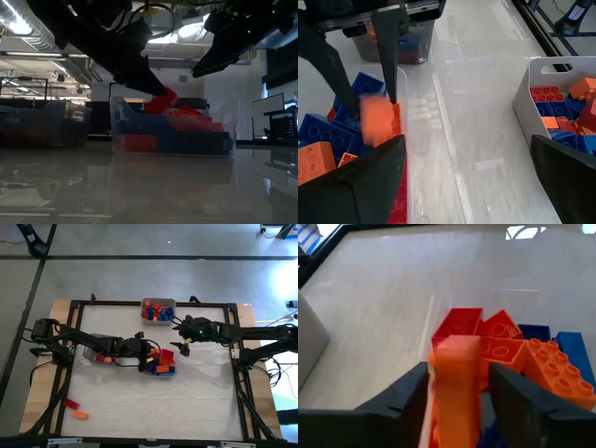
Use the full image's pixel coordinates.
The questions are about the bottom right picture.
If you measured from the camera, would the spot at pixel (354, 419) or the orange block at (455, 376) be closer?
The spot at pixel (354, 419)
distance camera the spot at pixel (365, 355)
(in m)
0.256 m
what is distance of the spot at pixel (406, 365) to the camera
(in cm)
24.1 cm
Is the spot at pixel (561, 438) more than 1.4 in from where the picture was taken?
Yep
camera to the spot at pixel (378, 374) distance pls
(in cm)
23.7 cm
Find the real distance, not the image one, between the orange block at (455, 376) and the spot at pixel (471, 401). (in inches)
0.7 in
